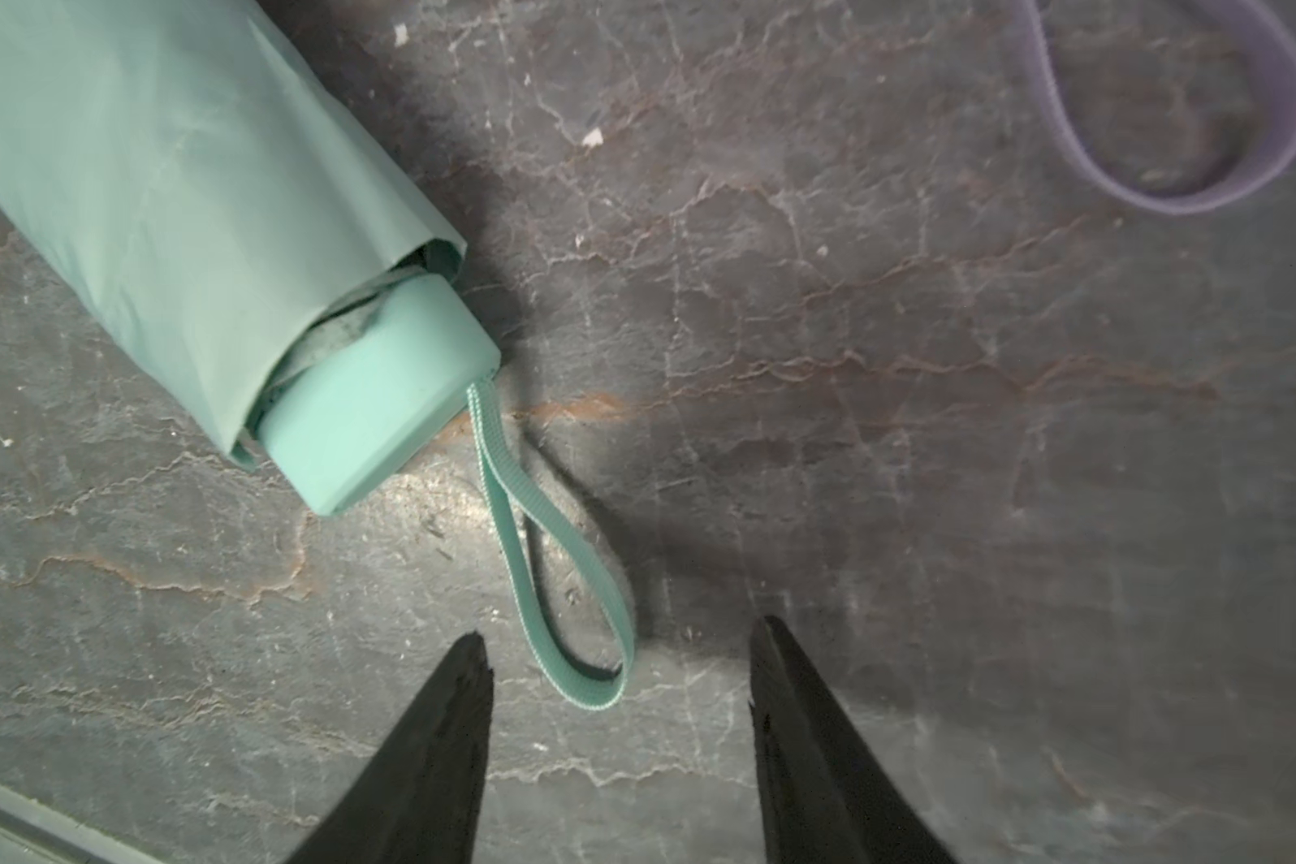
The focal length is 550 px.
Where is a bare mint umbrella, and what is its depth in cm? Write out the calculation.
Location: (231, 224)
Endpoints: (145, 370), (390, 160)
Size in the image = sqrt((390 - 145)**2 + (370 - 160)**2) = 323 px
Actual size ~ 6.2 cm
Depth = focal length * actual size / size in the image = 550 * 6.2 / 323 = 10.6 cm
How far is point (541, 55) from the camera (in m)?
0.122
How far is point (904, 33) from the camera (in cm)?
10.6
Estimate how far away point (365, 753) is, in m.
0.151
